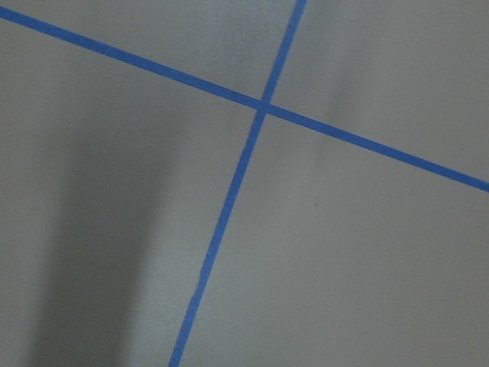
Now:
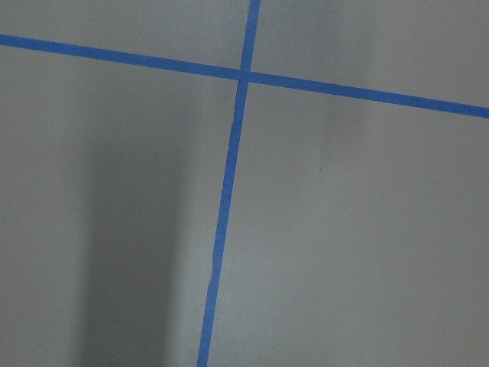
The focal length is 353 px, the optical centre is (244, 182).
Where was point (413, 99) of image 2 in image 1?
[408, 158]
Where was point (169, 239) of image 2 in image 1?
[162, 246]
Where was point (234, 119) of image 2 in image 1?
[246, 144]
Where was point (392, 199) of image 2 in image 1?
[374, 244]
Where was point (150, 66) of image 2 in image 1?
[176, 78]
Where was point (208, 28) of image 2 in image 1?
[238, 56]
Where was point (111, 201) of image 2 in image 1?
[113, 200]
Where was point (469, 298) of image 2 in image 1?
[424, 345]
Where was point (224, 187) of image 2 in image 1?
[224, 206]
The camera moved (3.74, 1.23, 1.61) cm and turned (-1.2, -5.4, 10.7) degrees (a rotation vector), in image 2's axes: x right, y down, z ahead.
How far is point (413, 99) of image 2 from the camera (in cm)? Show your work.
In image 1: (408, 158)
Lens distortion: small
Without the rotation = (408, 158) rotated by (1.2, 5.4, -10.7) degrees = (442, 114)
Shift in x = 442 - 413 = 29 px
Pixels from centre = 442 - 244 = 198 px
Depth = (focal length * move right - pixels from centre * move ahead) / shift = (353 * 3.74 - 198 * 1.61) / 29 = (1320.22 - 318.78) / 29 = 1001.44 / 29 = 34.5 cm
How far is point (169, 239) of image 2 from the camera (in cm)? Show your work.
In image 1: (162, 246)
Lens distortion: small
Without the rotation = (162, 246) rotated by (1.2, 5.4, -10.7) degrees = (209, 248)
Shift in x = 209 - 169 = 40 px
Pixels from centre = 209 - 244 = -35 px
Depth = (focal length * move right - pixels from centre * move ahead) / shift = (353 * 3.74 - (-35) * 1.61) / 40 = (1320.22 - (-56.35)) / 40 = 1376.57 / 40 = 34.4 cm
